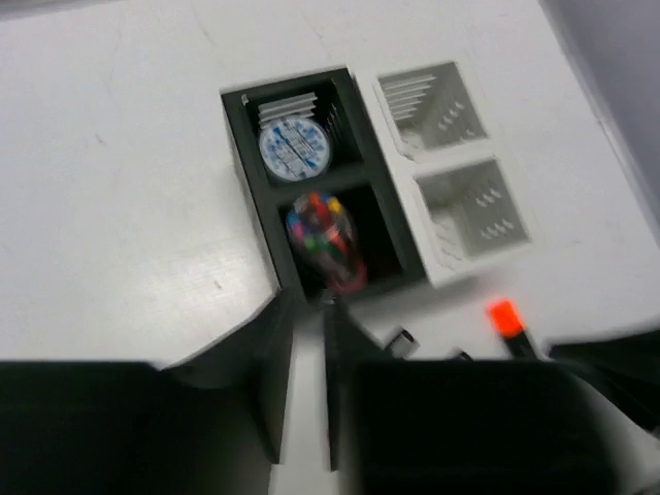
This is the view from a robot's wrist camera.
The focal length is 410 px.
Operator: Check which of the black slatted organizer at pixel <249, 175> and the blue-white tape roll at pixel <296, 147> is farther from the camera.
Robot: The blue-white tape roll
Operator: Is point <176, 298> at a shallower depth than the pink metallic cylinder at pixel <328, 240>? (Y/N)
Robot: N
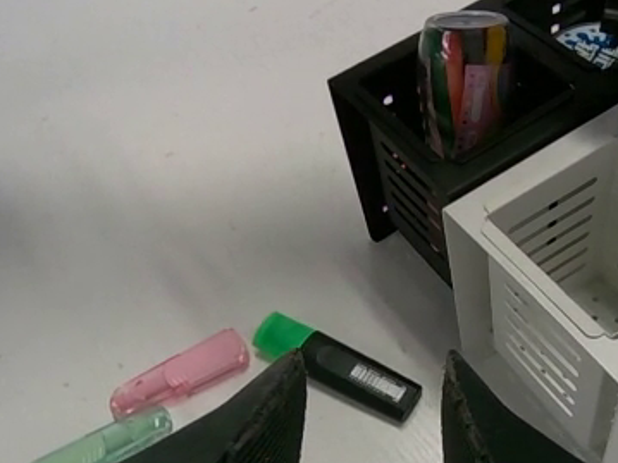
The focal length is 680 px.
Operator: Check which of point <49, 269> and point <582, 265> is farther from the camera.
Robot: Point <49, 269>
Operator: Is point <37, 111> at a shallower depth than the pink metallic cylinder at pixel <465, 78>? (Y/N)
Robot: N
